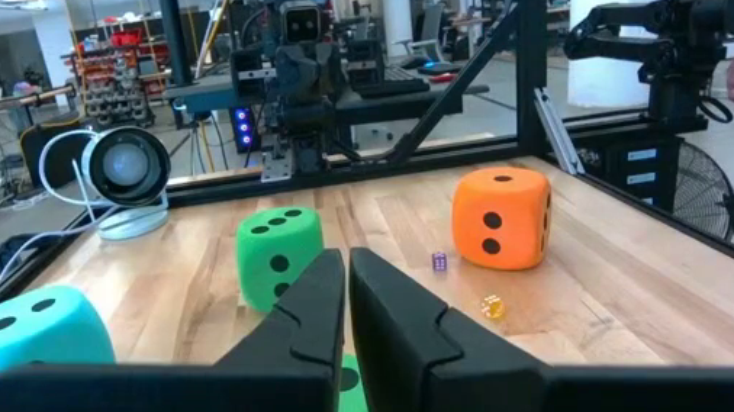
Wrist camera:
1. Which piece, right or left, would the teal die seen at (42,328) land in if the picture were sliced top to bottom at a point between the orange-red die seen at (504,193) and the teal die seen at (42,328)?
left
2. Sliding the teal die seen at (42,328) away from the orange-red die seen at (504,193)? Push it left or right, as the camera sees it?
left
